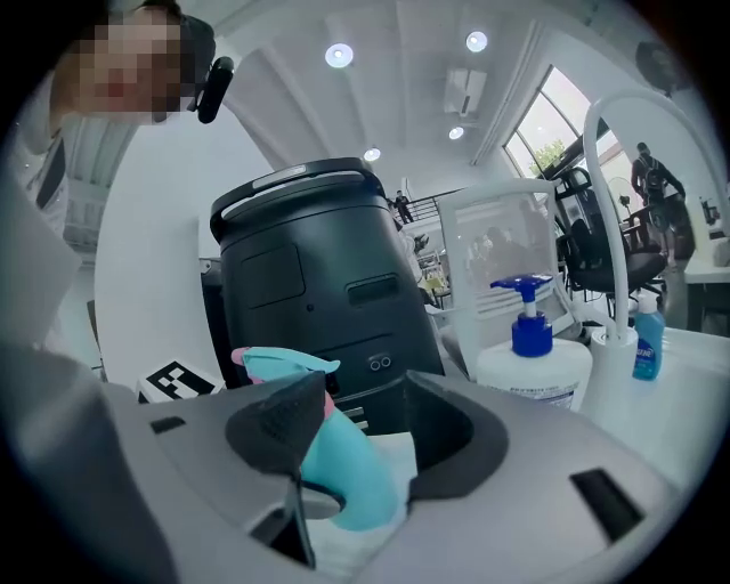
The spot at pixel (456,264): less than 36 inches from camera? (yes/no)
Yes.
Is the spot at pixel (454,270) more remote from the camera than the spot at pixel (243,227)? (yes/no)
Yes.
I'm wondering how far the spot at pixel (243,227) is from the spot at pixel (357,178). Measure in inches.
13
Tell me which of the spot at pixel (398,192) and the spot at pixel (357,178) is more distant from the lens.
spot at pixel (398,192)
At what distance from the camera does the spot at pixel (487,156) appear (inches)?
159
